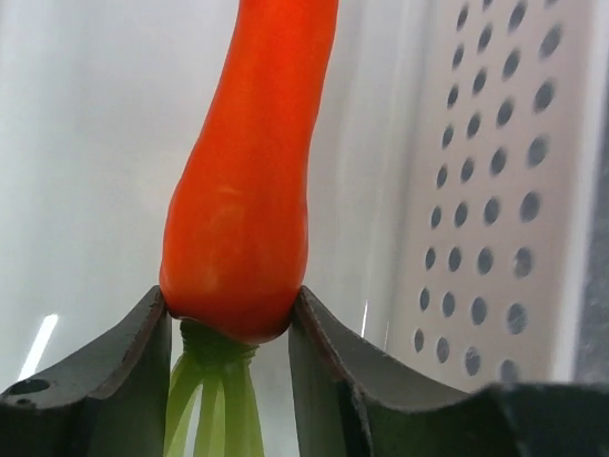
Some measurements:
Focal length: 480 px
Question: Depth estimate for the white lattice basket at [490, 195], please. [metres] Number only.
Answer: 0.150

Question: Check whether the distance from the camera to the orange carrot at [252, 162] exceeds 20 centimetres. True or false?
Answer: False

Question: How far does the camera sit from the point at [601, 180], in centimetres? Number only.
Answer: 22.1

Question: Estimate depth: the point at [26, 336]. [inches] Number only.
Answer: 6.6

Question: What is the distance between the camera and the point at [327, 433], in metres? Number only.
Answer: 0.080

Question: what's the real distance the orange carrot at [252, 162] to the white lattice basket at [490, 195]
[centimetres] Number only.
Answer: 7.4

